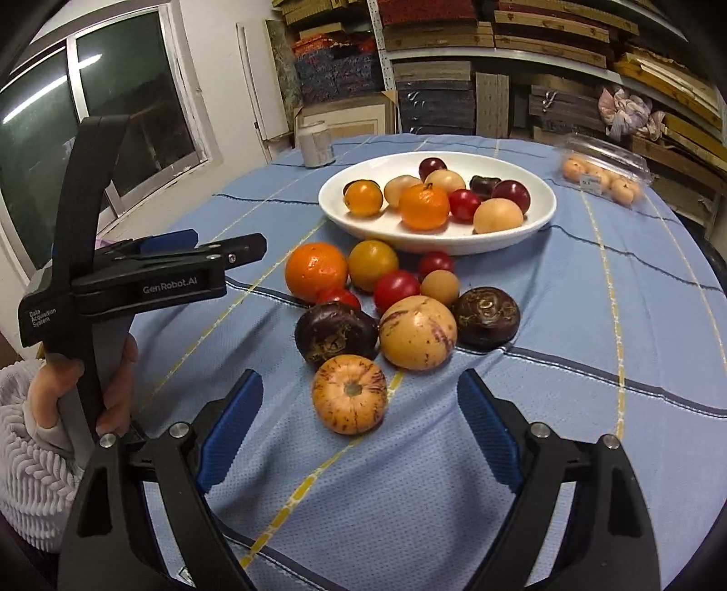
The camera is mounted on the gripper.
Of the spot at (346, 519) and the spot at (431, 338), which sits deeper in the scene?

the spot at (431, 338)

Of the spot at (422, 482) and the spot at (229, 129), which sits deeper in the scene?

the spot at (229, 129)

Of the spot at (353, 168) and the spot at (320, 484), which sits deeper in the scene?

the spot at (353, 168)

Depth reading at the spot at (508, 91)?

88.1 cm

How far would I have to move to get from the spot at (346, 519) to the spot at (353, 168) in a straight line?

36.8 cm

